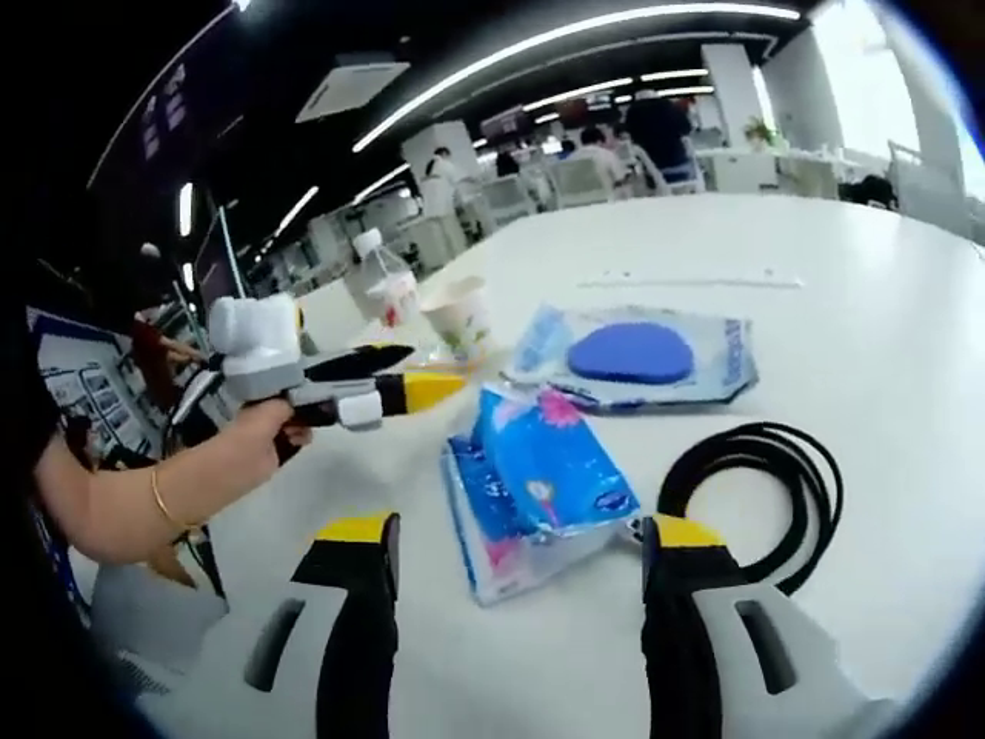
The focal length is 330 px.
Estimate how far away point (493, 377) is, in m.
0.321
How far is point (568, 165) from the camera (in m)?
2.133
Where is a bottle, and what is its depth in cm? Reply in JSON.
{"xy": [388, 280], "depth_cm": 33.1}
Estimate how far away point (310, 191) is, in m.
4.036
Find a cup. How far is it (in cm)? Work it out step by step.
Location: (456, 311)
Opposite edges: (431, 325), (488, 317)
Span in the image = √((488 − 431)² + (325 − 317)²) = 58 px
Real span ≈ 5.8 cm
Depth = focal length × real span / span in the image = 330 × 5.8 / 58 = 33.0 cm
